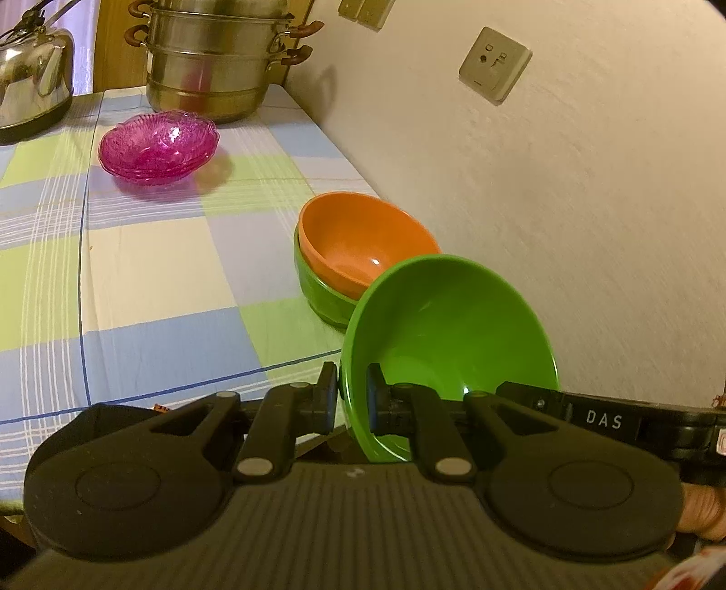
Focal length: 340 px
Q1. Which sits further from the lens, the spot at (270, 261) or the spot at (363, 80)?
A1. The spot at (363, 80).

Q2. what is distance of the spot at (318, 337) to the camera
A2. Approx. 34.5cm.

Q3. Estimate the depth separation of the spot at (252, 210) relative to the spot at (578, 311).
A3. Approx. 9.8cm.

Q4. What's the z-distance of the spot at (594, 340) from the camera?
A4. Approx. 31.9cm.

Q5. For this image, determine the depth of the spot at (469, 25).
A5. Approx. 34.2cm.

